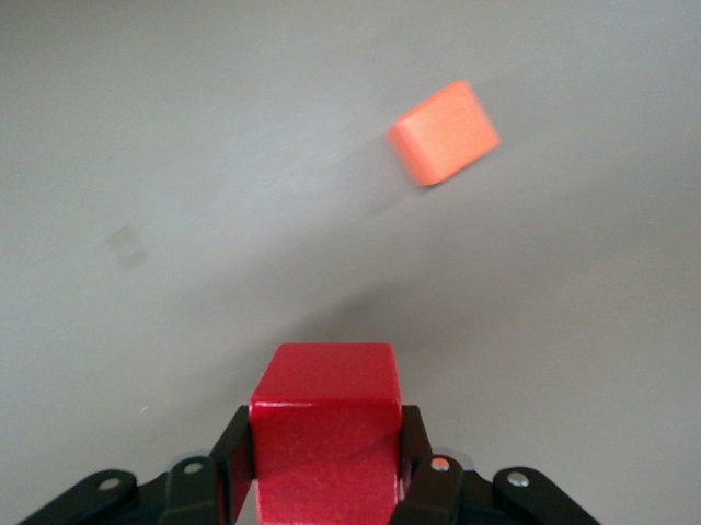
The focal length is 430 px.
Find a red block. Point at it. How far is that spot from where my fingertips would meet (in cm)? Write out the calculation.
Where the fingertips would meet: at (327, 427), depth ≈ 16.4 cm
Red block: at (326, 399), depth ≈ 14.1 cm
Forward = object depth - fingertip depth = 14.1 - 16.4 = -2.3 cm
Right of the fingertips ≈ 0.1 cm
Down from the fingertips ≈ -1.8 cm
Total distance = √(forward² + right² + down²) = √((-2.3)² + 0.1² + (-1.8)²) = 2.9 cm
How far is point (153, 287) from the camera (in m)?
0.318
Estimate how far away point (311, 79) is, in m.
0.310
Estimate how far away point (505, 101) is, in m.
0.327
